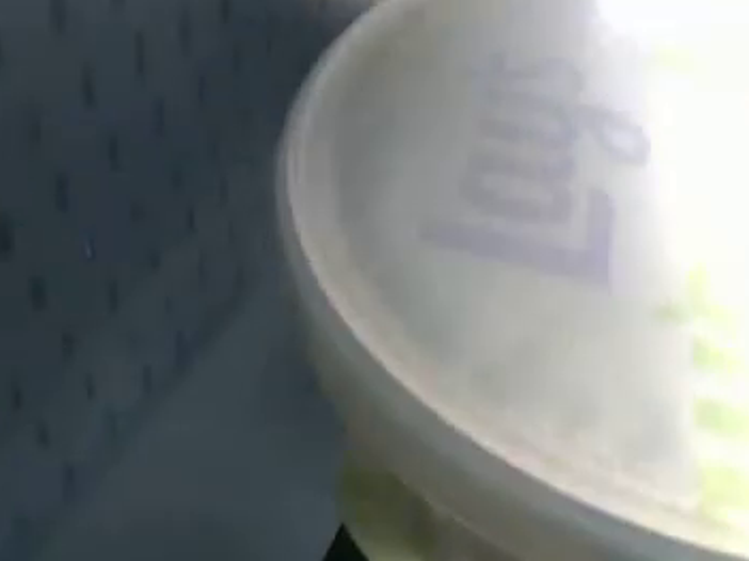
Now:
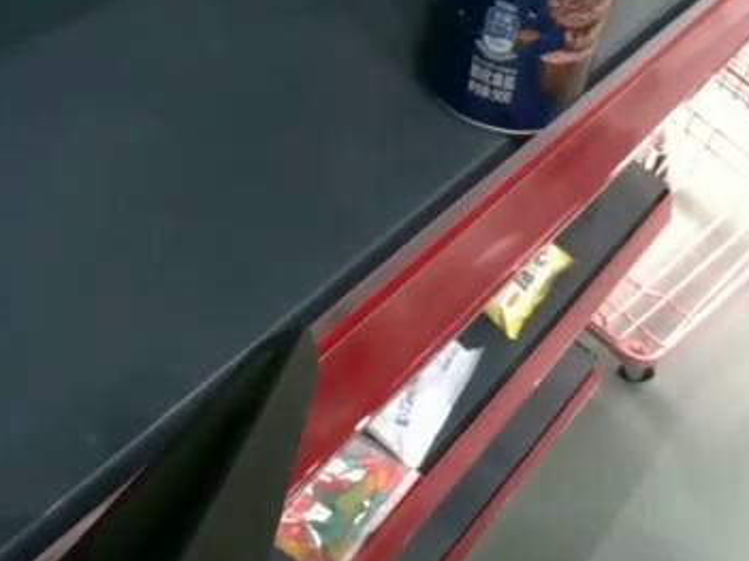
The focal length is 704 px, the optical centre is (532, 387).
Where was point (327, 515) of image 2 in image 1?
out of view
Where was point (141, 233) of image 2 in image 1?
out of view
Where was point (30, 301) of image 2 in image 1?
out of view
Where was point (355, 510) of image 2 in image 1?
out of view
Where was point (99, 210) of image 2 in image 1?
out of view
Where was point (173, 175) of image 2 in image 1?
out of view
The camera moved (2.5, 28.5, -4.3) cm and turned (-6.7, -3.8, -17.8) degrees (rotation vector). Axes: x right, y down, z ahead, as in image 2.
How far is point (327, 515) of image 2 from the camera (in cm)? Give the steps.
Same point in image 1: out of view, so can't triangulate
Depth by eye: about 56.2 cm
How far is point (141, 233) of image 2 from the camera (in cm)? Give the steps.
Same point in image 1: out of view, so can't triangulate
Depth by eye: about 20.0 cm
